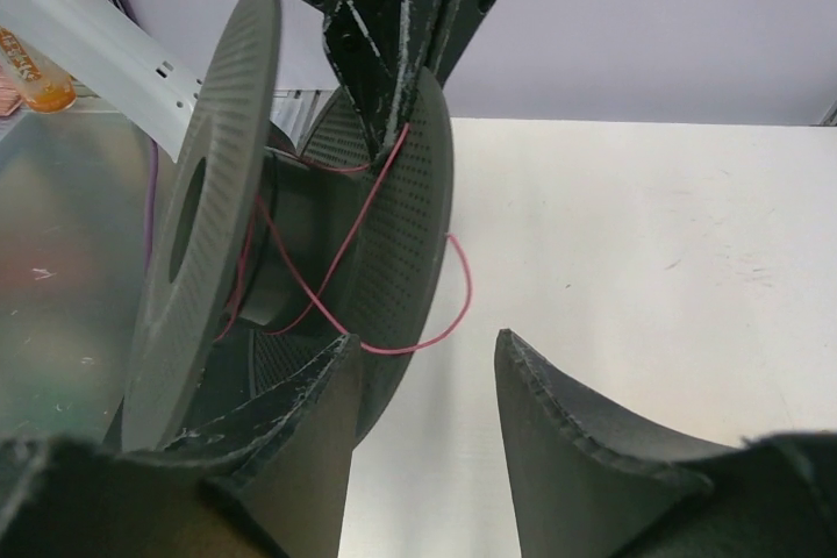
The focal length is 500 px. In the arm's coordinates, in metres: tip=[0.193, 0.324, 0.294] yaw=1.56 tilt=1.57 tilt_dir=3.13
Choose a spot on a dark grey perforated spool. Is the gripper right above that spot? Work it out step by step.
Dark grey perforated spool: pixel (392, 270)
Going straight down, the gripper lands at: (434, 550)
Gap right in the image ≈ -0.013 m
Gap up in the image ≈ 0.040 m
Image right, in the arm's axes = (cos(yaw), sin(yaw)) = (cos(1.56), sin(1.56)) = (0.011, 1.000)
Image up, in the arm's axes = (-sin(yaw), cos(yaw)) = (-1.000, 0.011)
Move = gap right * image right + gap up * image up = -0.013 * (0.011, 1.000) + 0.040 * (-1.000, 0.011) = (-0.040, -0.013) m
Goal = tip + move = (0.193, 0.324) + (-0.040, -0.013) = (0.153, 0.311) m
Distance to move = sqrt((-0.040)^2 + (-0.013)^2) = 0.042 m
Lined up (within 0.02 m)? 0.042 >= 0.02, so no
